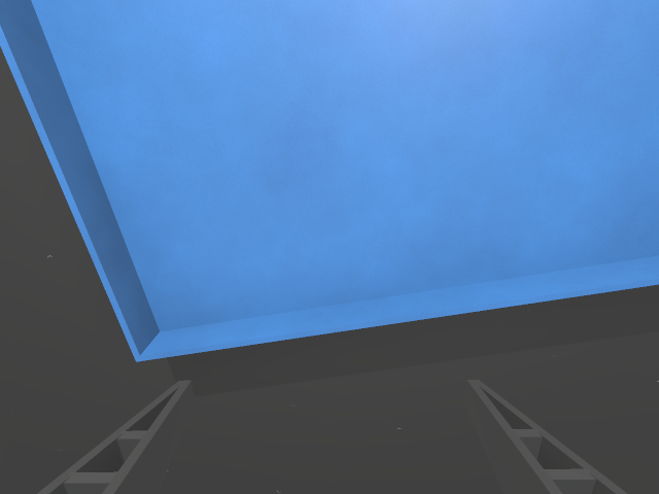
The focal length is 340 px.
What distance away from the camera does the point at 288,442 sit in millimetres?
240

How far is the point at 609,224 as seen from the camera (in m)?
0.18

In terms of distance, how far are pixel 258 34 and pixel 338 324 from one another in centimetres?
14.4

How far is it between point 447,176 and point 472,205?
21mm

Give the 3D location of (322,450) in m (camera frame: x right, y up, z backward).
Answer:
(-0.005, -0.144, -0.243)

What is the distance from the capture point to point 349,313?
0.19 metres

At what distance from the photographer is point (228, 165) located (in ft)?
0.57

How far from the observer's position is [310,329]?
7.10 inches

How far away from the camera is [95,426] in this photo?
0.23m

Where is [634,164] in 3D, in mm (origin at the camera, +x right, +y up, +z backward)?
(156, 42, -175)

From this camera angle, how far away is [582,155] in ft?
0.57

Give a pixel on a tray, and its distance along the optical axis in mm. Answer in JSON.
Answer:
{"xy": [344, 156], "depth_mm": 173}

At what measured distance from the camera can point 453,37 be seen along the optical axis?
15.6cm

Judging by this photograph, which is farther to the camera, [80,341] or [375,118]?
[80,341]

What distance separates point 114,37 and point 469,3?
0.523 feet

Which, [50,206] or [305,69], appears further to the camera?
[50,206]

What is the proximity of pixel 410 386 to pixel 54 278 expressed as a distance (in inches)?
8.89

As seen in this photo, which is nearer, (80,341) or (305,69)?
(305,69)
